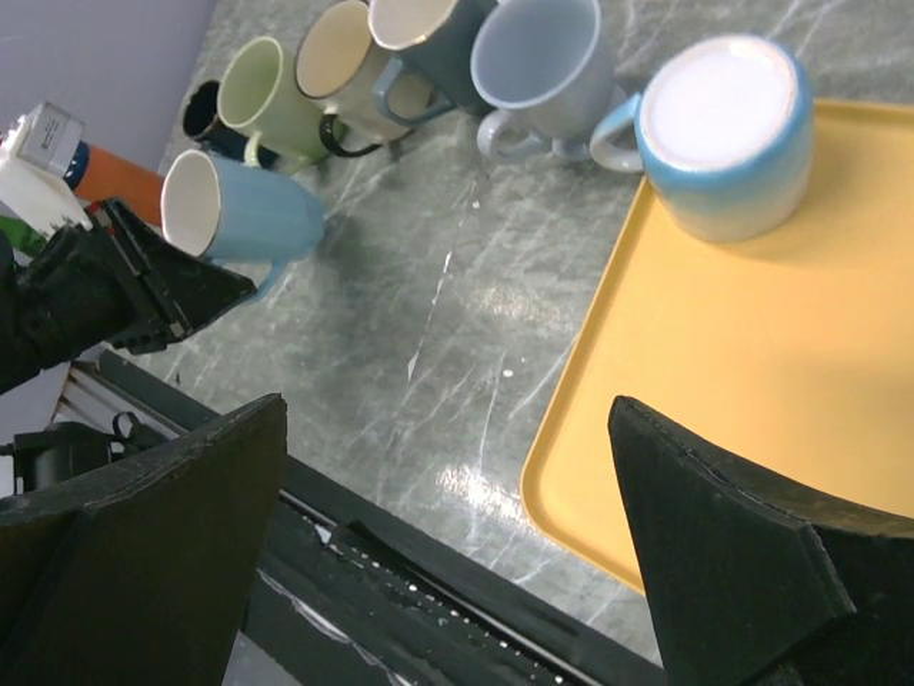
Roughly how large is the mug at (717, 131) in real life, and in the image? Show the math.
Actual size ≈ 11.1 cm
Endpoints: (658, 72), (795, 209)
Size in the image = √((795 − 658)² + (209 − 72)²) = 194 px
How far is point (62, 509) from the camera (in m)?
0.073
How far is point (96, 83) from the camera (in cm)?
68.3
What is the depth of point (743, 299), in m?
0.336
